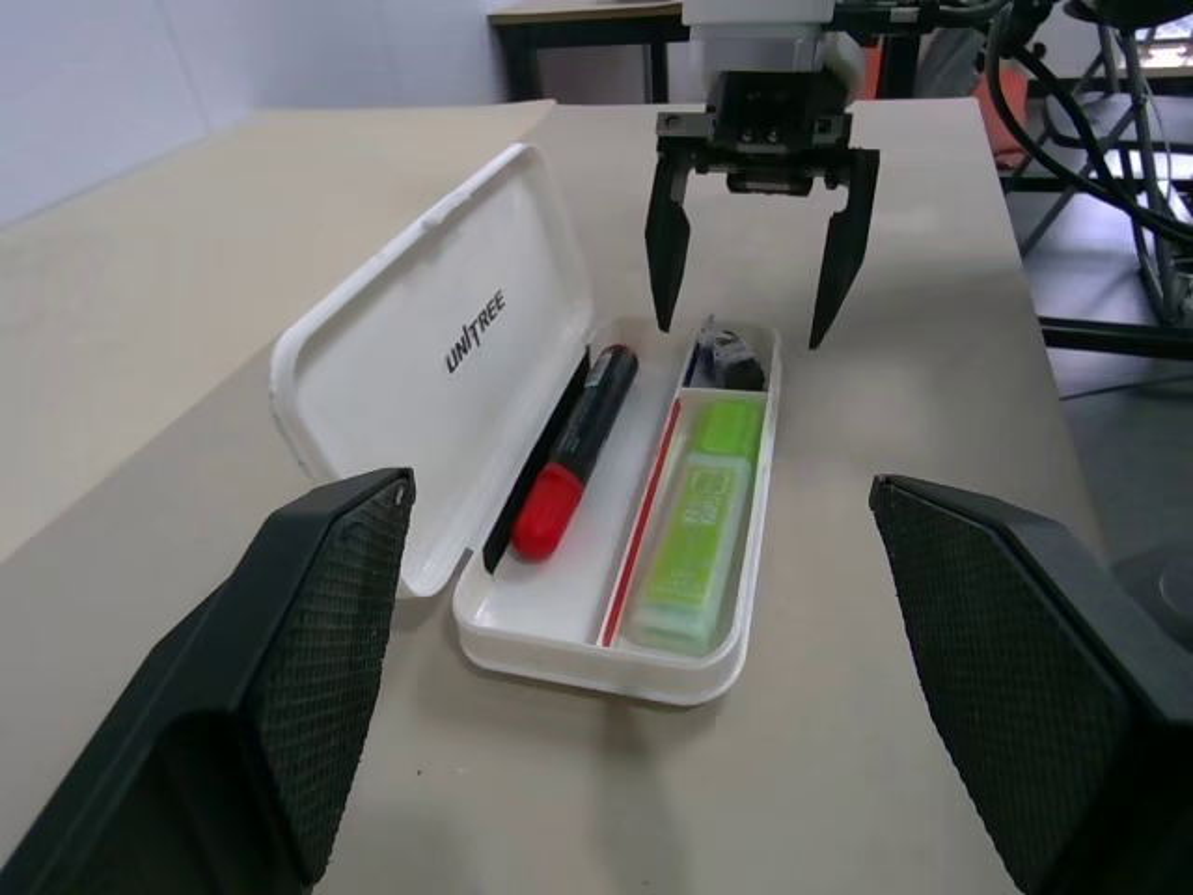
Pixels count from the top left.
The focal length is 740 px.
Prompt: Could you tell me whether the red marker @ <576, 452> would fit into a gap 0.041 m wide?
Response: Yes.

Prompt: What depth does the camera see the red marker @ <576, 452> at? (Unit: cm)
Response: About 28.0 cm.

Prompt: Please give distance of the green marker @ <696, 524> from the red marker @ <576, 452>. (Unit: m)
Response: About 0.055 m.

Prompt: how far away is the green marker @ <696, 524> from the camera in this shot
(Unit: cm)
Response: About 25.3 cm.

